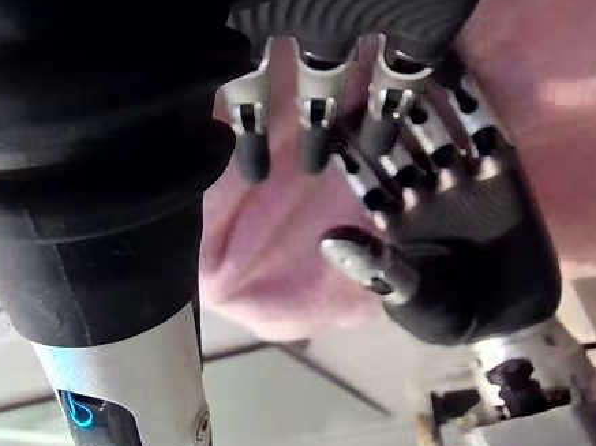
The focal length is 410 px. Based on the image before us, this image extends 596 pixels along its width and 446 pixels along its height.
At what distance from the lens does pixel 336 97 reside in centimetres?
15.2

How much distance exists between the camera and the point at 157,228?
0.205 feet

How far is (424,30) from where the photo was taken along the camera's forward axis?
0.085 metres

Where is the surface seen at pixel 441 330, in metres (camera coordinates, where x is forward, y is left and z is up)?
(0.210, -0.074, -0.056)

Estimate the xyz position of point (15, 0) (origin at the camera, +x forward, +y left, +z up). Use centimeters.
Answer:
(3.5, 2.4, 1.9)

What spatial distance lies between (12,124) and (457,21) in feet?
0.267

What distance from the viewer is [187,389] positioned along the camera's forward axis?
8.8 centimetres

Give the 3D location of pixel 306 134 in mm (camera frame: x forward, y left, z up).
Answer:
(171, -3, 37)

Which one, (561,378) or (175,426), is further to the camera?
(561,378)

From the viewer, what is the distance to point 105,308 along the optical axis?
0.065 m

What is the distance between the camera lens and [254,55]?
95mm

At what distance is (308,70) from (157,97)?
10.0 centimetres

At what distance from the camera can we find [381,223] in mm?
224

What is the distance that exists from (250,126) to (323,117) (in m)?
0.029

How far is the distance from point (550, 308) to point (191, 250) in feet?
0.664

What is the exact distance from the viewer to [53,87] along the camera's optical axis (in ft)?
0.133

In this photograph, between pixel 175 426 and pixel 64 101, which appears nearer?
pixel 64 101

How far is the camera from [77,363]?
70mm

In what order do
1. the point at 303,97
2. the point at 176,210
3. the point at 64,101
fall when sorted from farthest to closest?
the point at 303,97
the point at 176,210
the point at 64,101

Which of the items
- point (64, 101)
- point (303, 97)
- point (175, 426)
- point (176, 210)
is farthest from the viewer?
point (303, 97)

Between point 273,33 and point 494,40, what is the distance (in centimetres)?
17.0

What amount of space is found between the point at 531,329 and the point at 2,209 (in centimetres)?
22.9

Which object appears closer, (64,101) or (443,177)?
(64,101)
